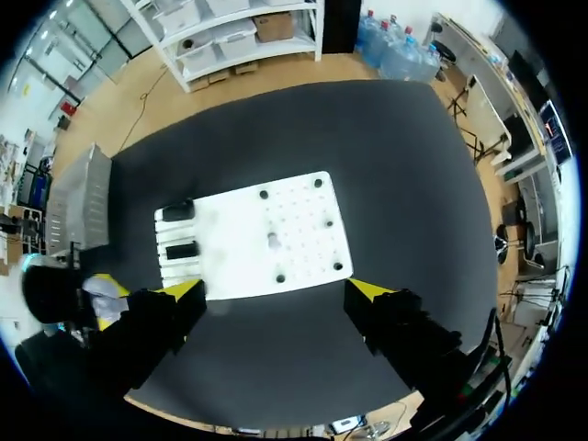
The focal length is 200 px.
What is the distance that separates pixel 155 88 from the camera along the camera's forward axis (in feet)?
4.471

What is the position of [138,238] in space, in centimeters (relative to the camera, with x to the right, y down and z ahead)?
(-27.1, 4.5, 29.2)

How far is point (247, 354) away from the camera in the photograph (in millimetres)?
244

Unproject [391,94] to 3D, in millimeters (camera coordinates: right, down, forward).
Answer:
(235, -257, 307)

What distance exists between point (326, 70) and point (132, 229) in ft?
5.359

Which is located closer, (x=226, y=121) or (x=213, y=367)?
(x=213, y=367)

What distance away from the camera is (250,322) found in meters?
0.254

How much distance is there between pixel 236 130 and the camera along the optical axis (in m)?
0.313

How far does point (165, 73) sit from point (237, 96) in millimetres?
1149

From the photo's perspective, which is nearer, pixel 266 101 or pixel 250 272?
pixel 250 272

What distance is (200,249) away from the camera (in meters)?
0.273

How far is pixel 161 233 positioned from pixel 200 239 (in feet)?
0.264

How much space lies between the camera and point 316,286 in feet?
0.845

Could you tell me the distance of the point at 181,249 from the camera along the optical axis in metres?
0.254

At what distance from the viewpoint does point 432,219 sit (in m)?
0.259

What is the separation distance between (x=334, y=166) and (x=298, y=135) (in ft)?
0.263

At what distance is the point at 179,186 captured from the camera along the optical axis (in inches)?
11.90

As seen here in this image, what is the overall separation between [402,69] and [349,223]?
1.538 m

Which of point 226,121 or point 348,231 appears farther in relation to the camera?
point 226,121

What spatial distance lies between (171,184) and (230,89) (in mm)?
1332

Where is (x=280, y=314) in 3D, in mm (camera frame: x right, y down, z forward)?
(-2, 145, 254)
